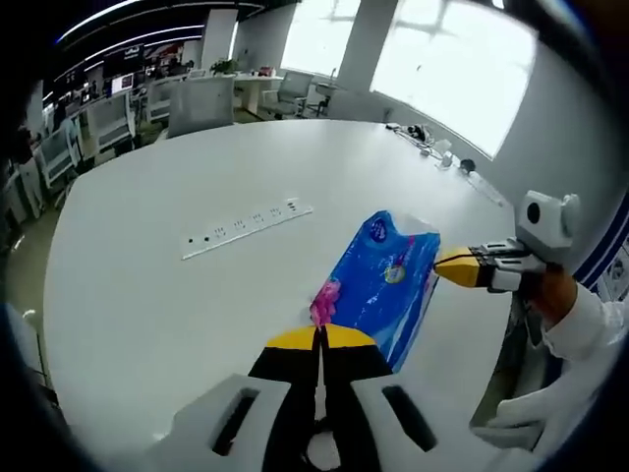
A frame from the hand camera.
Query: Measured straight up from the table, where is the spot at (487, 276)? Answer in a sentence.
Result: Its height is 7.9 inches.
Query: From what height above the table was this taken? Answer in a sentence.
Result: It's 11.8 inches up.
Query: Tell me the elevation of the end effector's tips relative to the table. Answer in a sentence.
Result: The drop is 7.0 inches.
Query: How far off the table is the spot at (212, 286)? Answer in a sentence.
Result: It's 0.0 inches up.
